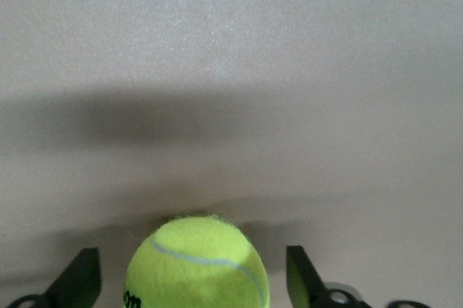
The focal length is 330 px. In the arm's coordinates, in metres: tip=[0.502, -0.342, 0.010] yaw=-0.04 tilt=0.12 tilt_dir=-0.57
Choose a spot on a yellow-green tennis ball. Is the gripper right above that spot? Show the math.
Yellow-green tennis ball: pixel (198, 284)
Going straight down, the gripper lands at: (194, 257)
Error right in the picture: about 0.001 m
Error up in the picture: about 0.008 m (measured parallel to the ground, though from here the point appears below the landing spot)
Picture right, in the arm's axes = (cos(yaw), sin(yaw)) = (cos(-0.04), sin(-0.04)) = (0.999, -0.040)
Picture up, in the arm's axes = (-sin(yaw), cos(yaw)) = (0.040, 0.999)
Move = error right * picture right + error up * picture up = 0.001 * (0.999, -0.040) + 0.008 * (0.040, 0.999) = (0.001, 0.008) m
Target = tip + move = (0.502, -0.342) + (0.001, 0.008) = (0.503, -0.334) m
Length of the move = sqrt(0.001^2 + 0.008^2) = 0.008 m
Lined up (within 0.02 m)? 0.008 < 0.02, so yes
